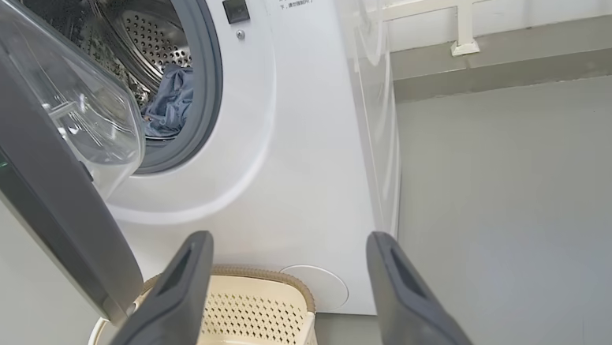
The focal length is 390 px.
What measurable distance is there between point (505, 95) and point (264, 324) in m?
0.777

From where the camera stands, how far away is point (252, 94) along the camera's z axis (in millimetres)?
393

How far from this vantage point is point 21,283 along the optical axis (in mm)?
838

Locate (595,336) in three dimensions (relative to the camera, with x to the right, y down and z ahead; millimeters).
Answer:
(331, 188, 452)

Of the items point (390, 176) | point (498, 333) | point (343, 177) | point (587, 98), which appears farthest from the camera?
point (587, 98)

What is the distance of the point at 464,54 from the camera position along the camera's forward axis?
37.51 inches

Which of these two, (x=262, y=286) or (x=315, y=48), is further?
(x=262, y=286)

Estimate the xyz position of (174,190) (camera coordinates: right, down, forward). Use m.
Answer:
(-0.173, 0.024, 0.499)

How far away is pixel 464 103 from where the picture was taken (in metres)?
0.966

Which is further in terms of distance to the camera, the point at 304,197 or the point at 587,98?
the point at 587,98

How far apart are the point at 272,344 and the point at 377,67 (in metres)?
0.416

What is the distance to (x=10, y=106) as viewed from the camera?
0.674 feet

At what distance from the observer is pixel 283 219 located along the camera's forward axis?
1.517 feet

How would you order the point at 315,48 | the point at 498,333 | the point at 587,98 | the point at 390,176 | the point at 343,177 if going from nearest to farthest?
the point at 315,48, the point at 343,177, the point at 498,333, the point at 390,176, the point at 587,98

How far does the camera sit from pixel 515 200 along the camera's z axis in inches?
26.25

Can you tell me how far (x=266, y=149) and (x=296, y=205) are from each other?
7.8 cm

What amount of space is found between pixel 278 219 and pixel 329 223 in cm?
6.2

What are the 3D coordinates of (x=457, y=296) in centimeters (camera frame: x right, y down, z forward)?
(20.7, 16.9, 53.9)

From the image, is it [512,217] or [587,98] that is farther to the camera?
[587,98]

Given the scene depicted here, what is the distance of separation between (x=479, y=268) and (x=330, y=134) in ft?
1.125

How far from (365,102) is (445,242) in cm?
33.0

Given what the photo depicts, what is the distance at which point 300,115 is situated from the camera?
0.378 m

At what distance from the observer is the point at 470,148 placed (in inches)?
31.99
